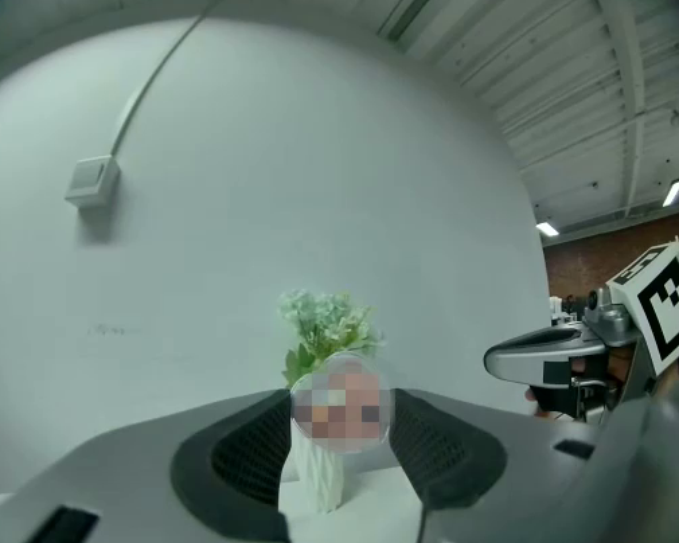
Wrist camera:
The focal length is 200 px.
distant one of the makeup at (339,407), point (215,301): Point (215,301)
distant one of point (521,305), point (441,402): Point (521,305)
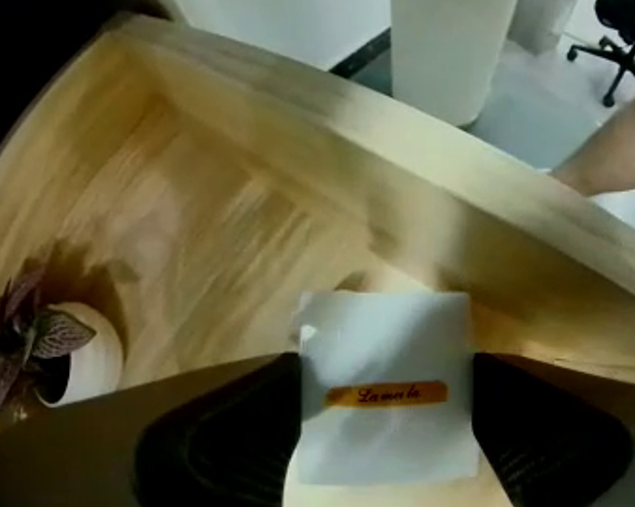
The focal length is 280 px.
distant one of the grained wooden drawer at (211,213), point (350,53): Point (350,53)
distant one of point (418,265), point (540,12): Point (540,12)
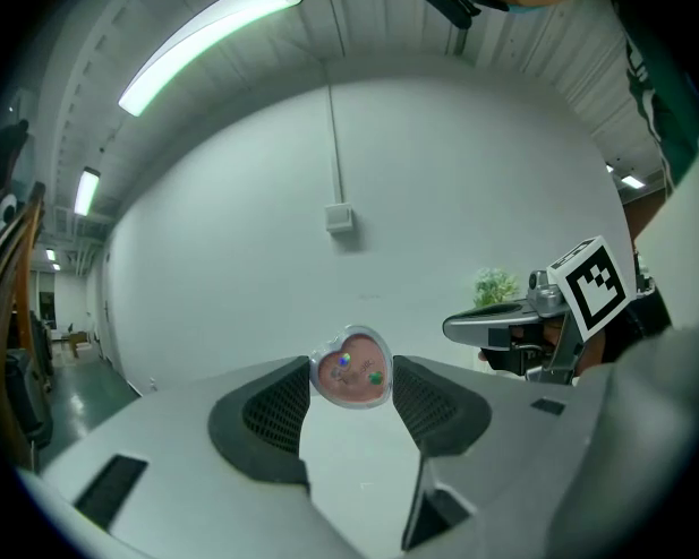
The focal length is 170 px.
distant one of point (284,127), the compact at (351,368): Point (284,127)
distant one of point (230,263), point (305,371): Point (230,263)
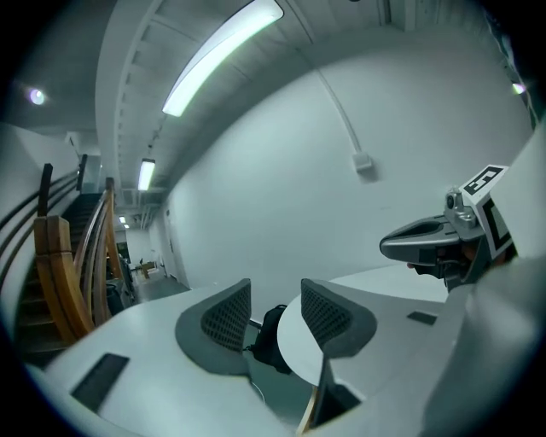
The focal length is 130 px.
distant one of point (161,252), point (161,195): Point (161,252)
distant one of point (315,136), point (159,180): Point (159,180)
